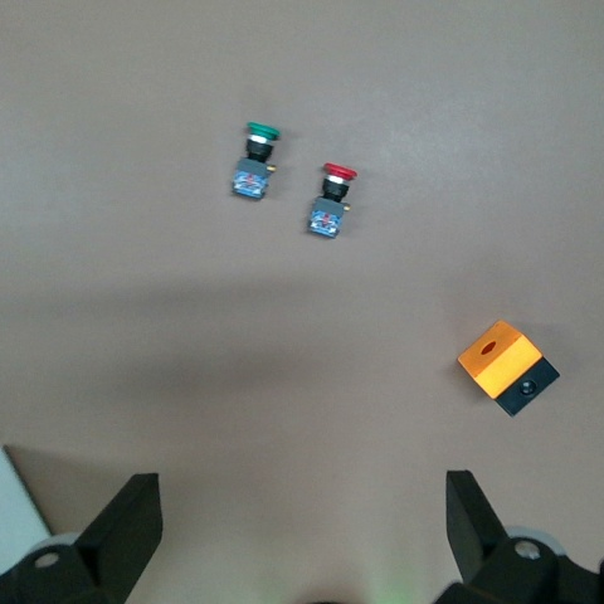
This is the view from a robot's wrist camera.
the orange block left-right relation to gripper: Right.
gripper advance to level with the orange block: 14.1 in.
